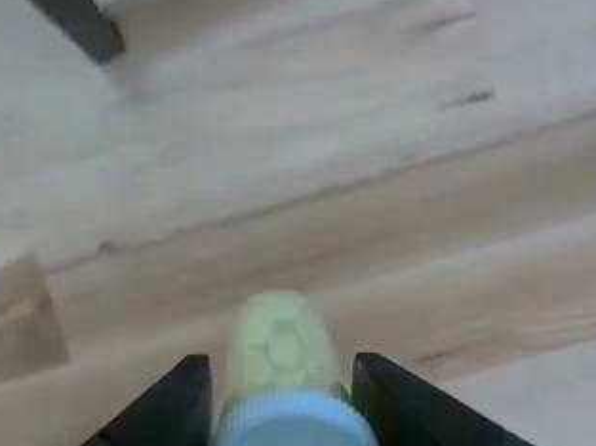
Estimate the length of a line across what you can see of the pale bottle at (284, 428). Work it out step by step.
Physical span: about 2.1 cm
Endpoints: (216, 428), (370, 428)
Apparent span = 370 - 216 = 154 px
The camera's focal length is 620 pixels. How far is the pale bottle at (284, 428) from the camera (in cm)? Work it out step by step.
Depth = focal length * physical span / apparent span = 620 * 2.1 / 154 = 8.5 cm
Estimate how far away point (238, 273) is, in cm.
21.4
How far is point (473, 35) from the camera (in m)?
0.204
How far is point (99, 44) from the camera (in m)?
0.200
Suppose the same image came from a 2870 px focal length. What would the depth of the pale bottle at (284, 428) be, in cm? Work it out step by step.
Depth = focal length * physical span / apparent span = 2870 * 2.1 / 154 = 39.1 cm
